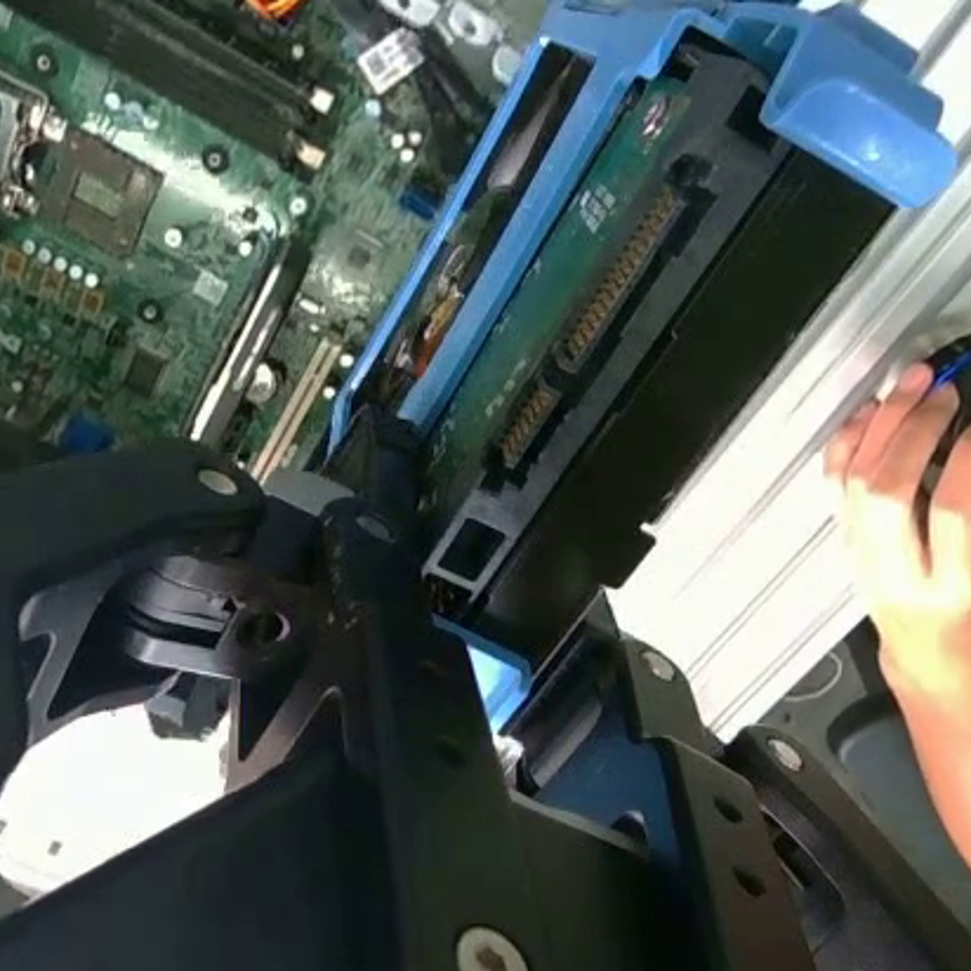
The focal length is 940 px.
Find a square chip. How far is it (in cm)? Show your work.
Pixel: (102, 194)
Edges: (54, 170), (144, 217)
Size in the image = √((144 − 54)² + (217 − 170)²) = 102 px
Actual size ≈ 4.1 cm
Depth = focal length × actual size ÷ size in the image = 940 × 4.1 ÷ 102 = 37.8 cm
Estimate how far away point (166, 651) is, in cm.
11.0
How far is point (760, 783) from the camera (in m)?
0.12
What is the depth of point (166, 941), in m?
0.06
